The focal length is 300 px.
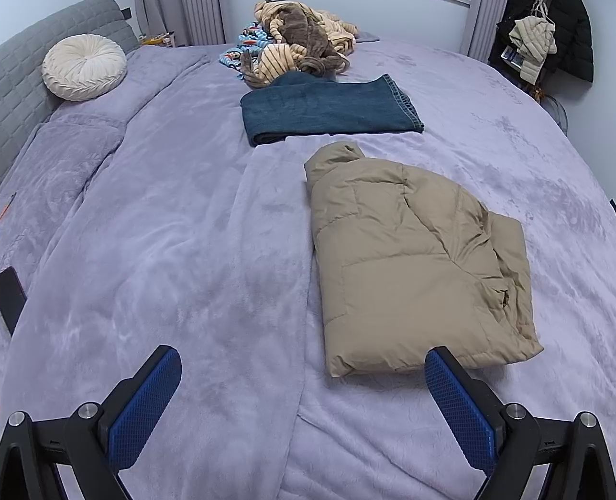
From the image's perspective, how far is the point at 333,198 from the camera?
1.308ft

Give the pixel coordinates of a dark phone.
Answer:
[8, 295]

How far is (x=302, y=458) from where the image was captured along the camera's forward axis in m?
0.280

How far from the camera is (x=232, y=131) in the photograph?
2.047 feet

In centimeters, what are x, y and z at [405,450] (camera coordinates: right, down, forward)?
(11.8, 23.6, 27.8)

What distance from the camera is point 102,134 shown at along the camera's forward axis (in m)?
0.695

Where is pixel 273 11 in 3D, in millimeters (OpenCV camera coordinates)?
(-114, -852, 793)

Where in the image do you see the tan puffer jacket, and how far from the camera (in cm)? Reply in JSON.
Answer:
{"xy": [414, 261], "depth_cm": 31.7}

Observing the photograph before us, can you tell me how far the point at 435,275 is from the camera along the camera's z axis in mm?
305

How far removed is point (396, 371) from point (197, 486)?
10.45 inches

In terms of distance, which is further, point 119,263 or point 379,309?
point 119,263

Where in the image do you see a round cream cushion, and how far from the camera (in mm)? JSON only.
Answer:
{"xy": [84, 67], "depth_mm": 680}

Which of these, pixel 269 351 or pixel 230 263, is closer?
pixel 269 351

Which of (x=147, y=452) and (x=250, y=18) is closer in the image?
(x=147, y=452)

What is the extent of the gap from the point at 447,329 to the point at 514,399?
7.79 inches

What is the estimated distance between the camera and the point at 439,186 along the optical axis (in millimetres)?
365

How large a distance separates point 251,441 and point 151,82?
3.949 feet

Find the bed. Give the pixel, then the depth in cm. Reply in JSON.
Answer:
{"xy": [184, 233], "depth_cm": 45.8}

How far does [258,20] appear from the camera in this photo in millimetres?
871

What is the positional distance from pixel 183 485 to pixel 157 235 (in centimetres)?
38.5

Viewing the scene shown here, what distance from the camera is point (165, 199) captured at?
506 mm
